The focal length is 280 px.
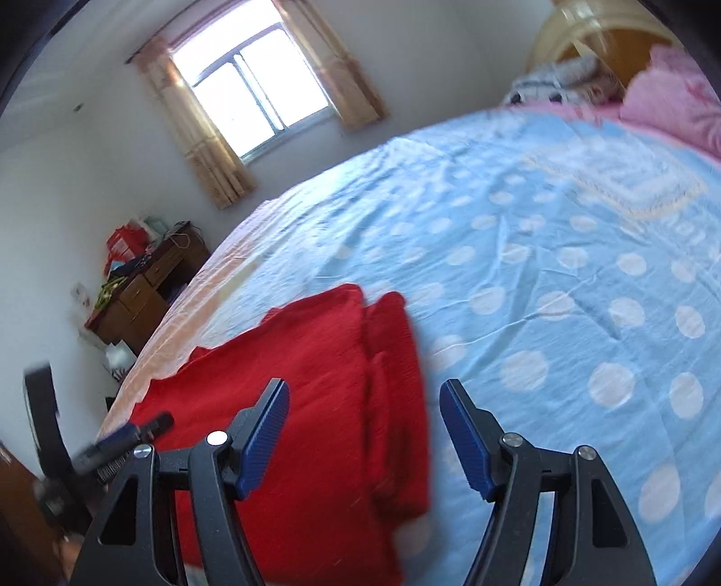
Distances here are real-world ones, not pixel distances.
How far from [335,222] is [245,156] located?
192.8 cm

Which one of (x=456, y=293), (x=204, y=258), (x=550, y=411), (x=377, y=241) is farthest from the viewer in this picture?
(x=204, y=258)

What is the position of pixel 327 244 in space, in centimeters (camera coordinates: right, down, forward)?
(-5.5, -10.3, 42.1)

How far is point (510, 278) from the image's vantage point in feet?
0.651

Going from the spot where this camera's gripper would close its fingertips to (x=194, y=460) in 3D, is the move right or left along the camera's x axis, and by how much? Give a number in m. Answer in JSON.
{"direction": "left", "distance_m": 0.049}

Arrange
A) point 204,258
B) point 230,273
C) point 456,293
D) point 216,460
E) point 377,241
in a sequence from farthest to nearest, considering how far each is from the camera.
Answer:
point 204,258 > point 230,273 > point 377,241 > point 456,293 > point 216,460

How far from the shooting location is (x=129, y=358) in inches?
55.76

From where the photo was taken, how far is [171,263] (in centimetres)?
175.3

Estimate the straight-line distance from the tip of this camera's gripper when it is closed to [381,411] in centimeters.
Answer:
2.4

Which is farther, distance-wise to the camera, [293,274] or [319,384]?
[293,274]

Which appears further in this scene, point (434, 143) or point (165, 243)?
point (165, 243)

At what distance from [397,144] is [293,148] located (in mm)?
1206

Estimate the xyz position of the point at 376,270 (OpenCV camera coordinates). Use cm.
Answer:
(1.5, -4.3, 30.0)

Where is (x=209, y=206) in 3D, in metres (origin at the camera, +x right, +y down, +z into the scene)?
(-1.321, -0.894, 2.018)

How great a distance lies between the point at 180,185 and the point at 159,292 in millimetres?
970

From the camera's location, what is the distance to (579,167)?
0.857 ft

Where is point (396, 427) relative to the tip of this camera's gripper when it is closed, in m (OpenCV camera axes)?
(0.016, 0.024, 0.006)

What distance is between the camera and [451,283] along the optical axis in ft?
0.752

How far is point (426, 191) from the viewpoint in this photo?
405 millimetres

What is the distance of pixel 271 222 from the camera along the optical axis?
78.9 centimetres

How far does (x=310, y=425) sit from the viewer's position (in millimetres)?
155

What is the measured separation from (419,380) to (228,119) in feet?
7.997

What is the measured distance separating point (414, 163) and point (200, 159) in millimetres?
1978

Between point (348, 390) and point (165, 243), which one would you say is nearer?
point (348, 390)

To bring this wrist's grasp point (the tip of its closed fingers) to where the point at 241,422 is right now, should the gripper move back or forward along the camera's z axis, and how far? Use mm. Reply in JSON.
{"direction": "back", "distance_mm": 45}

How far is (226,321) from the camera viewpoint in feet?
1.310

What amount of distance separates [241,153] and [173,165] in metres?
0.653
